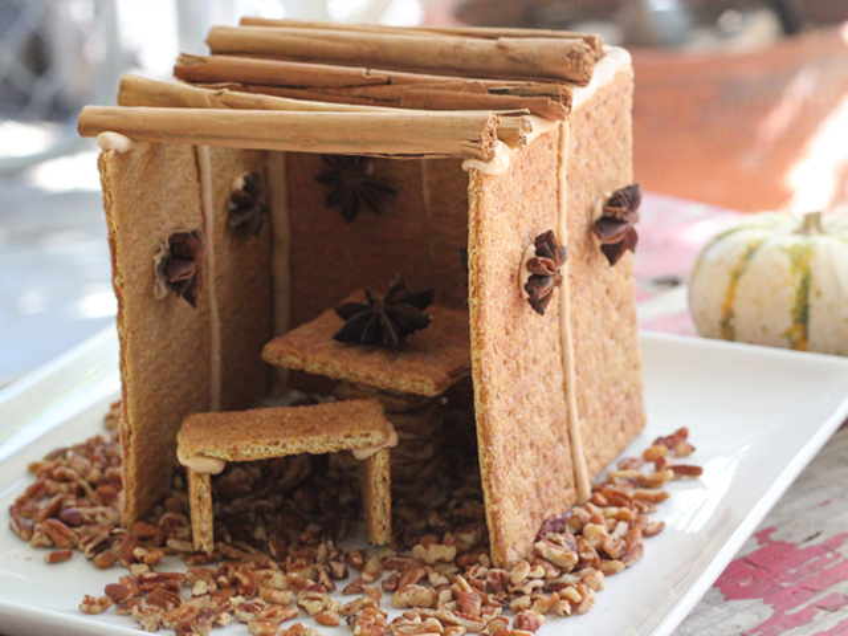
[request] If you measured the cinnamon stick at 304,130 with a tape, what would you get along its longest side?
[reply] 11.9 centimetres
[request] distance camera the star anise at 384,317
[reply] 54.6 centimetres
[request] Need to know how long the star anise at 384,317 is before moving on.
[reply] 3.4 centimetres
[request] From this photo, how wide is the graham cracker bench at 282,443?
[reply] 6.6 centimetres
